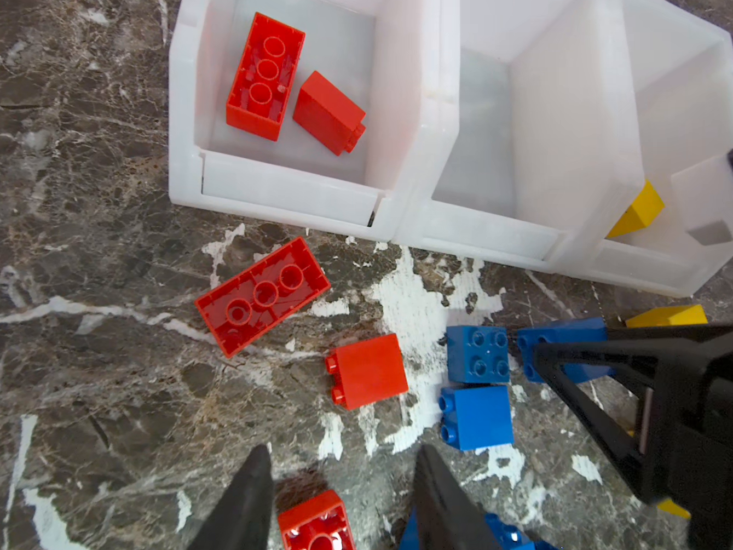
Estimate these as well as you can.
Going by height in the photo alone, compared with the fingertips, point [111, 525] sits lower.
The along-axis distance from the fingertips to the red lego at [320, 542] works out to 4 cm.
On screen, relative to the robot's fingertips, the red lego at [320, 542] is lower.
